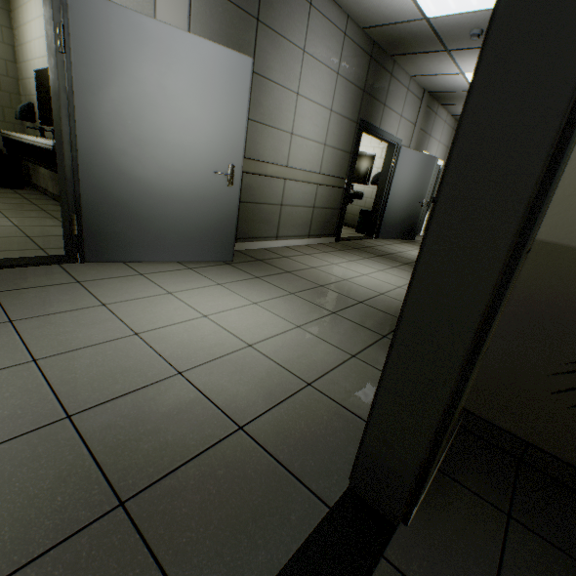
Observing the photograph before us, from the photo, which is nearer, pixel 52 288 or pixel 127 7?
pixel 52 288

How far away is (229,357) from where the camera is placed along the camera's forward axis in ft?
6.21

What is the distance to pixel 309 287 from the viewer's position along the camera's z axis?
3.34 meters

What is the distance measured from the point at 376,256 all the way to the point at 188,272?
3.48m

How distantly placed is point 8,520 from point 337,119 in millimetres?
5522

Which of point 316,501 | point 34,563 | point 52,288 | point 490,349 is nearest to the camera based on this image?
point 34,563

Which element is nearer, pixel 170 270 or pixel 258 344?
pixel 258 344

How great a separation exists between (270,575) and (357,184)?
848cm

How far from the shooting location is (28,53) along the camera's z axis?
17.3 feet

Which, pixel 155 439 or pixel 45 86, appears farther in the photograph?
pixel 45 86

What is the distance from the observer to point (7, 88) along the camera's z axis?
578 cm

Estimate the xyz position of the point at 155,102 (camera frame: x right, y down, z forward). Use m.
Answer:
(-1.13, -1.59, 2.75)

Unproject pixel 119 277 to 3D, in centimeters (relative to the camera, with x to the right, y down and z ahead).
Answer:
(-147, -9, 279)

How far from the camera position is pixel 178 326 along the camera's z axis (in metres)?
2.15

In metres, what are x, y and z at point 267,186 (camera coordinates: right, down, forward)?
(-0.29, -1.40, 4.38)

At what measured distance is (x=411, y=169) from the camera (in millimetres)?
7100

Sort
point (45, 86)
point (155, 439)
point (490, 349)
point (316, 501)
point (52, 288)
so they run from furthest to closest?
1. point (45, 86)
2. point (52, 288)
3. point (490, 349)
4. point (155, 439)
5. point (316, 501)

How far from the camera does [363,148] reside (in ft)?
26.5

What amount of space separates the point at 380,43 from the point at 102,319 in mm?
5777

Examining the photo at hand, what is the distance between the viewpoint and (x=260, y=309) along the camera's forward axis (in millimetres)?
2607

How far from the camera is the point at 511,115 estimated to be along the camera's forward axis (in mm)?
685

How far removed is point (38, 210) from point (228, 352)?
450 cm

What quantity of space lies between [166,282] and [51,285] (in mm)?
820
